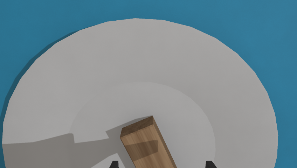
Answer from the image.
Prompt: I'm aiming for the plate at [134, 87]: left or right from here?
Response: left

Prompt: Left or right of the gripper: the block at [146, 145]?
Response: left

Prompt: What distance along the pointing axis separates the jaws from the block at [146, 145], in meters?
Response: 0.040 m

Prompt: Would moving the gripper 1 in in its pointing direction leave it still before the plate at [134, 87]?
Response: yes

